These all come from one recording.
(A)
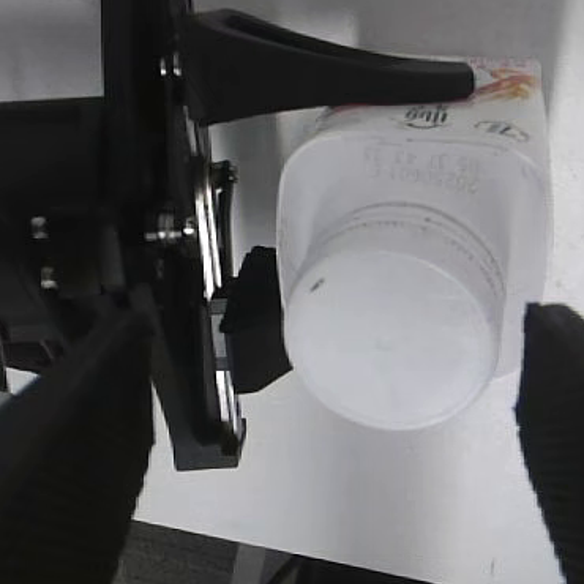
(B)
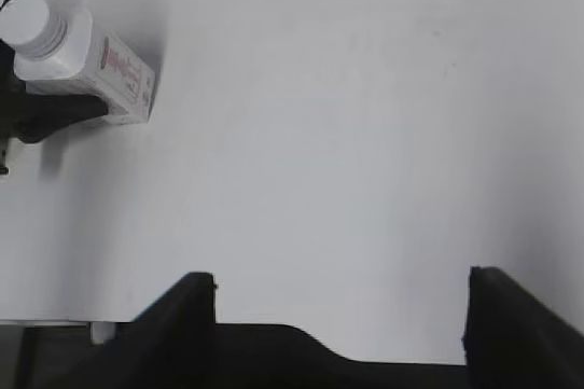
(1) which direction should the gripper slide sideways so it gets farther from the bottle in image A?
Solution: left
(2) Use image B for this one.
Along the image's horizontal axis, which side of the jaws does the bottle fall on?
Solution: left
